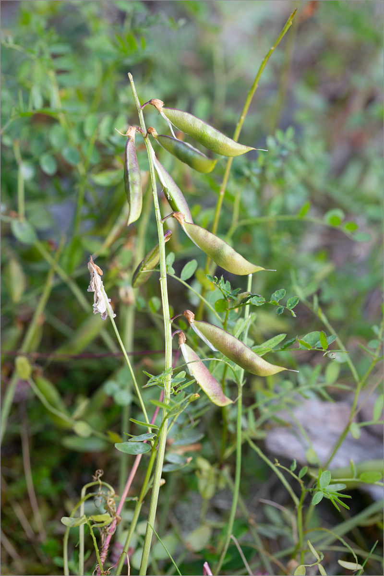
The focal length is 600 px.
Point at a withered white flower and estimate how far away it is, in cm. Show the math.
Position in the image: (98, 291)
Edges: (90, 257), (105, 318)
Size in pixels = sqrt((105 - 90)^2 + (318 - 257)^2) = 63 px
Real size ≈ 1.5 cm
Depth = focal length * real size / size in pixels = 600 * 1.5 / 63 = 14.3 cm
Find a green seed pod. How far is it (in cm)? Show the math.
Position in the image: (233, 348)
Edges: (184, 314), (296, 371)
Size in pixels = sqrt((296 - 184)^2 + (371 - 314)^2) = 126 px
Real size ≈ 3.0 cm
Depth = focal length * real size / size in pixels = 600 * 3.0 / 126 = 14.3 cm
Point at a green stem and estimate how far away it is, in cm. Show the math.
Position in the image: (234, 137)
Edges: (196, 314), (294, 10)
Size in pixels = sqrt((294 - 196)^2 + (314 - 10)^2) = 319 px
Real size ≈ 8.9 cm
Depth = focal length * real size / size in pixels = 600 * 8.9 / 319 = 16.7 cm
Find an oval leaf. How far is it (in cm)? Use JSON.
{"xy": [133, 447], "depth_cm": 14.5}
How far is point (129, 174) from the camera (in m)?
0.14
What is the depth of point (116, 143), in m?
0.22
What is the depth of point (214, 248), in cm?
14.2
